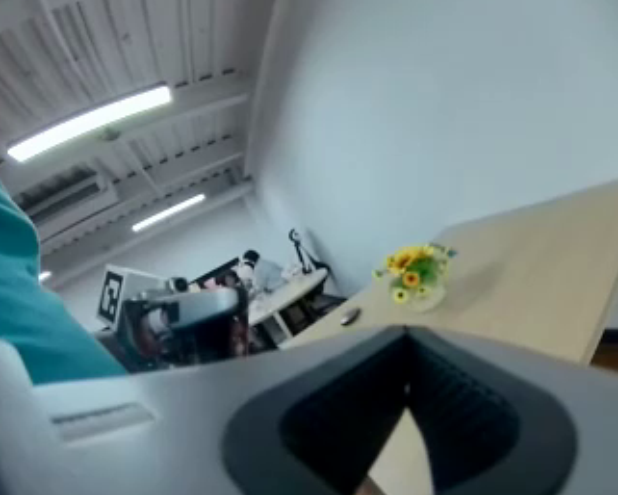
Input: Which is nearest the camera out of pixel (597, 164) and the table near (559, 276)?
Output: Looks like the table near (559, 276).
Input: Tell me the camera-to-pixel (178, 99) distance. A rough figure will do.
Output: 9 ft.
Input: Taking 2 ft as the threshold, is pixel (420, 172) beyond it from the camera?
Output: yes
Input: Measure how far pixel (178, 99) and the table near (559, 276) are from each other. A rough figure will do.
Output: I'd say 11 ft.
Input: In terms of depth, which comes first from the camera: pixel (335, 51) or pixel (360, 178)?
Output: Pixel (335, 51).
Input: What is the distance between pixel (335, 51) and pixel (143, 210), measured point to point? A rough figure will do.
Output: roughly 17 ft
